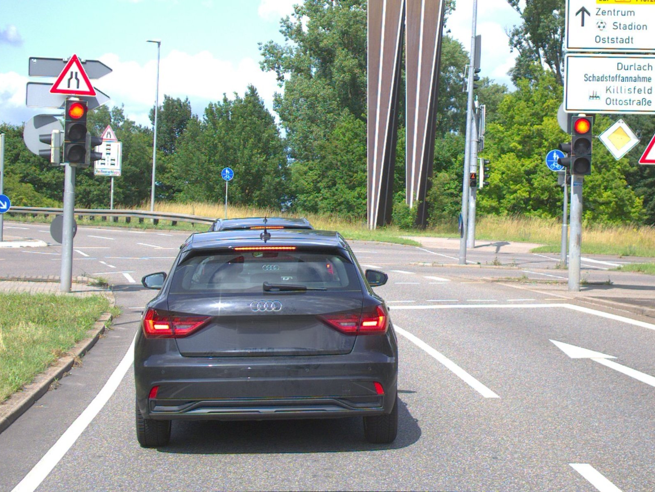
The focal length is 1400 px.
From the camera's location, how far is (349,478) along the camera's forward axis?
822 centimetres

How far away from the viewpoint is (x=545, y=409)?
11.0 m

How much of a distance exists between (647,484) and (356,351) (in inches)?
75.7

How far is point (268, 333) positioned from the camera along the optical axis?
344 inches

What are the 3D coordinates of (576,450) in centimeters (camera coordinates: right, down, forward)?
(163, 132, 916)

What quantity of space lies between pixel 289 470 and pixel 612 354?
749cm

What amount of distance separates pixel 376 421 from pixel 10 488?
7.75 feet

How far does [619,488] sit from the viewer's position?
25.9 ft

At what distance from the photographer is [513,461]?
874 cm

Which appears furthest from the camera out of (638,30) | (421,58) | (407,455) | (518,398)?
(421,58)

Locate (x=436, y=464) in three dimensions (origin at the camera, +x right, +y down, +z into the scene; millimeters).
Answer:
(671, 1339, 8650)

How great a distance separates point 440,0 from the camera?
2631 inches

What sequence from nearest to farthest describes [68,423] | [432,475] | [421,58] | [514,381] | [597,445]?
[432,475]
[597,445]
[68,423]
[514,381]
[421,58]

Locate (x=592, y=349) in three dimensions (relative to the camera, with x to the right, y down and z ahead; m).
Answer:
(2.95, 1.14, 15.59)

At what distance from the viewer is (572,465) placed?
865cm

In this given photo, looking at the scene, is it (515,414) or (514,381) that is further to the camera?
(514,381)

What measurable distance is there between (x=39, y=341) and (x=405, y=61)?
5395 centimetres

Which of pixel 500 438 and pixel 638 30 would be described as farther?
pixel 638 30

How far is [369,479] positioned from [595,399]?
3.92 metres

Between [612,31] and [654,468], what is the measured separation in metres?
19.0

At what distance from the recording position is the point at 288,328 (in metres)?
8.75

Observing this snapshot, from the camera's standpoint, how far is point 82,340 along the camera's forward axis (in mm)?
15518

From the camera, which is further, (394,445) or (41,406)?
(41,406)
